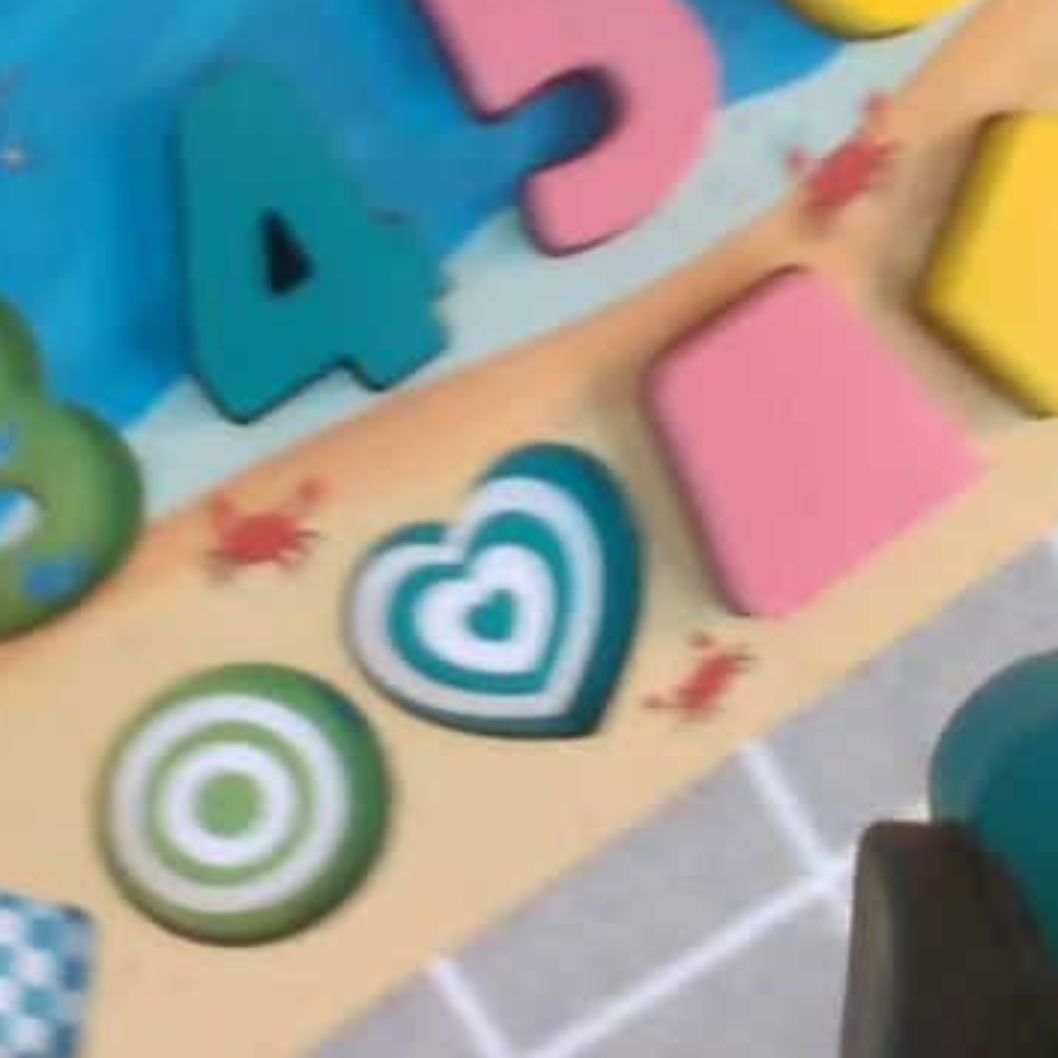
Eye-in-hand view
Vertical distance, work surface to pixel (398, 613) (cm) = 0.0
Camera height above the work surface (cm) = 21.5
